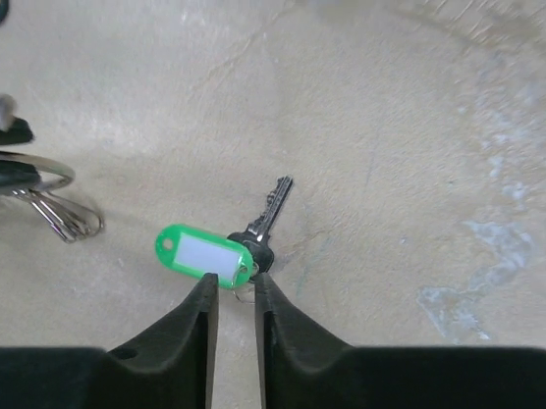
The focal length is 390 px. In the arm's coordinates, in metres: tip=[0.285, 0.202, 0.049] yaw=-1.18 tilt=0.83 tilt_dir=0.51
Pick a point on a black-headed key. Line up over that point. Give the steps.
Black-headed key: at (255, 237)
Going straight down, the gripper lands at: (246, 269)
Error right in the image: about 0.004 m
Error up in the image: about 0.015 m
Image right, in the arm's axes = (cos(yaw), sin(yaw)) = (cos(-1.18), sin(-1.18)) = (0.381, -0.925)
Image up, in the arm's axes = (-sin(yaw), cos(yaw)) = (0.925, 0.381)
Move = error right * image right + error up * image up = 0.004 * (0.381, -0.925) + 0.015 * (0.925, 0.381) = (0.015, 0.002) m
Target = tip + move = (0.285, 0.202) + (0.015, 0.002) = (0.300, 0.204) m
Distance to move = sqrt(0.015^2 + 0.002^2) = 0.015 m
Lined up to begin with (within 0.02 m)? 0.015 < 0.02, so yes
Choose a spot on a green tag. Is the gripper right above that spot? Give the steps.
Green tag: at (194, 252)
Going straight down, the gripper lands at: (246, 269)
Error right in the image: about -0.025 m
Error up in the image: about 0.008 m
Image right, in the arm's axes = (cos(yaw), sin(yaw)) = (cos(-1.18), sin(-1.18)) = (0.381, -0.925)
Image up, in the arm's axes = (-sin(yaw), cos(yaw)) = (0.925, 0.381)
Move = error right * image right + error up * image up = -0.025 * (0.381, -0.925) + 0.008 * (0.925, 0.381) = (-0.002, 0.026) m
Target = tip + move = (0.285, 0.202) + (-0.002, 0.026) = (0.283, 0.228) m
Distance to move = sqrt((-0.002)^2 + 0.026^2) = 0.026 m
Lined up (within 0.02 m)? 0.026 >= 0.02, so no
